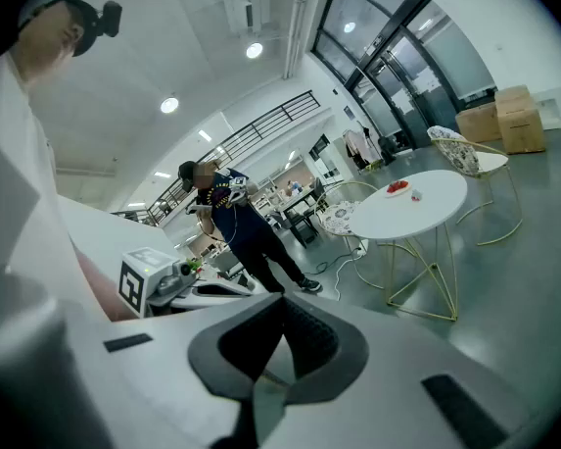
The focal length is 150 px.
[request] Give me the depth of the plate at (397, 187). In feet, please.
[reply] 1.8
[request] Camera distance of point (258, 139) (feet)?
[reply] 15.3
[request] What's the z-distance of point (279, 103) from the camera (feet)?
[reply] 14.5
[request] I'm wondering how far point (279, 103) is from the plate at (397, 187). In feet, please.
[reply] 18.7
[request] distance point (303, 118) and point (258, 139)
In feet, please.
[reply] 5.6
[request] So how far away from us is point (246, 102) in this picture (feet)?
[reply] 14.2
